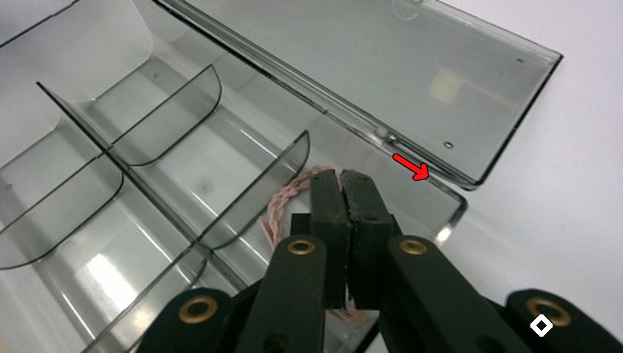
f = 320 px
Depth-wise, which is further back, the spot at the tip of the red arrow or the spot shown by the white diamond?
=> It would be the spot at the tip of the red arrow.
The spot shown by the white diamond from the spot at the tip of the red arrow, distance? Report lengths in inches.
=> I'd say 2.0 inches.
